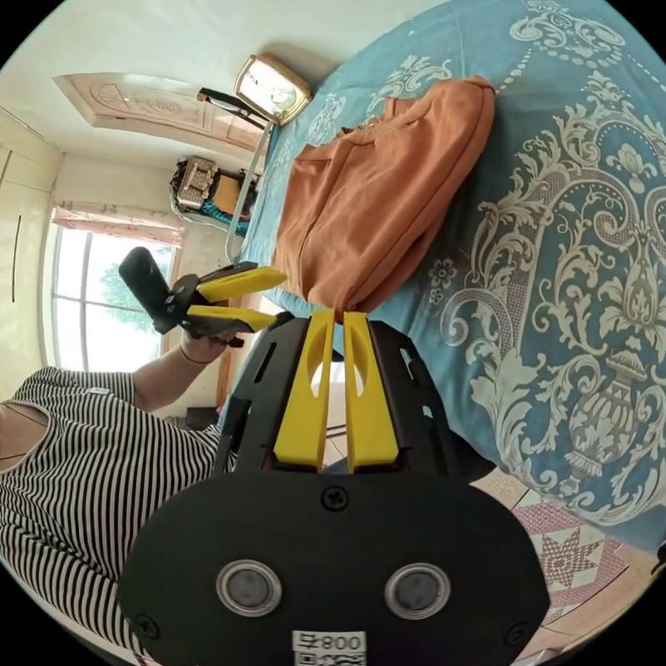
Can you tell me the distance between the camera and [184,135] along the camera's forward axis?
178.4 centimetres

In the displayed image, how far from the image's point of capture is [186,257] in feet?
11.421

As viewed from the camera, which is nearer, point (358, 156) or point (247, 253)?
point (358, 156)

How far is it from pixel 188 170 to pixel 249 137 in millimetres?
1059

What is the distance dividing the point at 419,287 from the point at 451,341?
0.106m

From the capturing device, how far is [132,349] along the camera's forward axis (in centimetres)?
369.2

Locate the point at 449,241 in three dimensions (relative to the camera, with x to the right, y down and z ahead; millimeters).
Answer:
(182, -141, 318)

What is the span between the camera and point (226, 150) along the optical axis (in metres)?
2.157

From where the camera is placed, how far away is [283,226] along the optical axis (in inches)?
29.52

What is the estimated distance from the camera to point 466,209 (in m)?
0.293

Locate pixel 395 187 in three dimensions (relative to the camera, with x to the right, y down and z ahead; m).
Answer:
(0.107, -0.249, 0.345)

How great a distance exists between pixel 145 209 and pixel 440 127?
4.368 meters

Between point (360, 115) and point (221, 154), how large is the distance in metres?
2.689

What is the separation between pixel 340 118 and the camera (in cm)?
65.0

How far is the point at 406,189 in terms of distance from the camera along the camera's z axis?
32.9cm

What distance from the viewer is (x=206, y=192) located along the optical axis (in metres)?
2.486

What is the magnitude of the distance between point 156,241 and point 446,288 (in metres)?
4.388

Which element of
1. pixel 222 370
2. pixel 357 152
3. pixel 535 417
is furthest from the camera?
pixel 222 370

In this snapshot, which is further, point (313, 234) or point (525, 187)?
point (313, 234)

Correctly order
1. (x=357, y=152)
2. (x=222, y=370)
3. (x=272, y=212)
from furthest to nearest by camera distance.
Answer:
1. (x=222, y=370)
2. (x=272, y=212)
3. (x=357, y=152)

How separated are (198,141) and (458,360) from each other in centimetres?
334.7

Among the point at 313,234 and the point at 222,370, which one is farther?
the point at 222,370

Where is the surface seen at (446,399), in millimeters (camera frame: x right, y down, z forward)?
(159, 95, 297)
